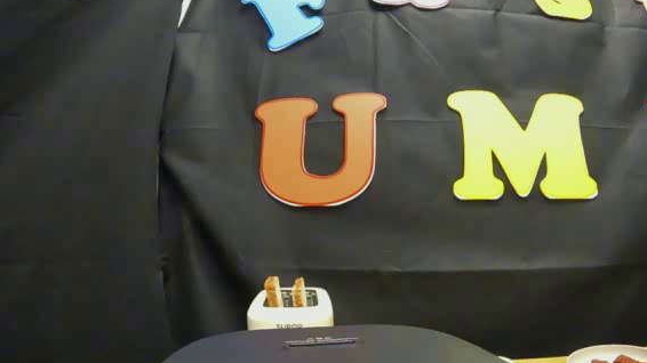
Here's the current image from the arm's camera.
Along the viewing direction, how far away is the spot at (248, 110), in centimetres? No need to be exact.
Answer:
It's roughly 95 cm from the lens.
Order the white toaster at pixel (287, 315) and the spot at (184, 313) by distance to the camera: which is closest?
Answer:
The white toaster at pixel (287, 315) is the nearer one.
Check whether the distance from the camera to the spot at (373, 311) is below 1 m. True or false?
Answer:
true
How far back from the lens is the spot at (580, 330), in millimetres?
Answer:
That's 628 mm.
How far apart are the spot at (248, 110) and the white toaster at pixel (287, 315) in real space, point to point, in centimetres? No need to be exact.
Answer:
roughly 66 cm
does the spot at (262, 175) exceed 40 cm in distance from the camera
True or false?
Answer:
true
